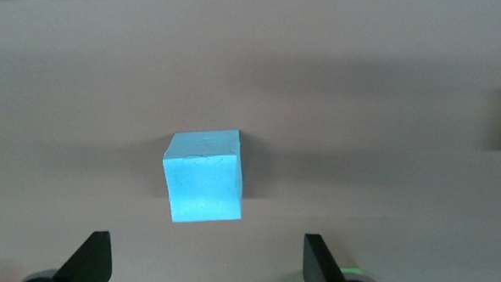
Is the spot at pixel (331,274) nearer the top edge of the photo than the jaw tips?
no
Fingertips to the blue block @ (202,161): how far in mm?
104 mm
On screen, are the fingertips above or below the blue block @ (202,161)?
below
